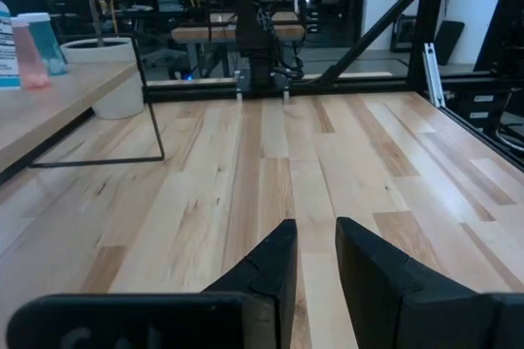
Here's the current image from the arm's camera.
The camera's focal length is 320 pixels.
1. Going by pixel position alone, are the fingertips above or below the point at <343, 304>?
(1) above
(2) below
(1)
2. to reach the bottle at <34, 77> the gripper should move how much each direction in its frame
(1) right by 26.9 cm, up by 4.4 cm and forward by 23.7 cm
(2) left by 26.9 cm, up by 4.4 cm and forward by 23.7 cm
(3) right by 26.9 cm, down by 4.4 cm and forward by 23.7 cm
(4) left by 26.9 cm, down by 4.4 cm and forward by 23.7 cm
(2)
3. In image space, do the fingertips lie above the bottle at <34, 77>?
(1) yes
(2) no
(2)
